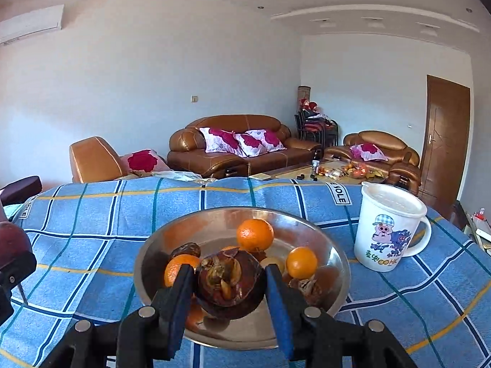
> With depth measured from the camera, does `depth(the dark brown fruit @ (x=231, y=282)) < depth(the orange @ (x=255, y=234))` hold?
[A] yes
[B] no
A
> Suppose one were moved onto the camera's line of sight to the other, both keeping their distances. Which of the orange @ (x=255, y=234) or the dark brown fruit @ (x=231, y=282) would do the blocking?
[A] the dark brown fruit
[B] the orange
A
